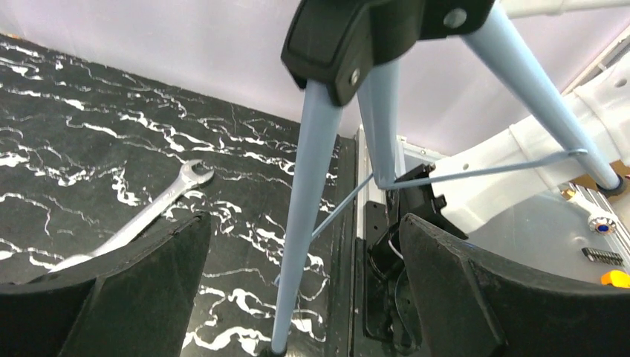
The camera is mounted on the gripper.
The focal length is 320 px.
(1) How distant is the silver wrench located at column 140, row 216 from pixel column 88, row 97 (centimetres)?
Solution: Approximately 24.1 centimetres.
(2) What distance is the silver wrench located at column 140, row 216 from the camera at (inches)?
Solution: Approximately 14.7 inches.
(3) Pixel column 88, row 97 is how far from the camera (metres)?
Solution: Approximately 0.480 metres.
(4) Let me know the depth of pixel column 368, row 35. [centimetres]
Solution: Approximately 10.1 centimetres.
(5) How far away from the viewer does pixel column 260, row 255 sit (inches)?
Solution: Approximately 15.3 inches.
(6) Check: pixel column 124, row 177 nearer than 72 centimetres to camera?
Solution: Yes.
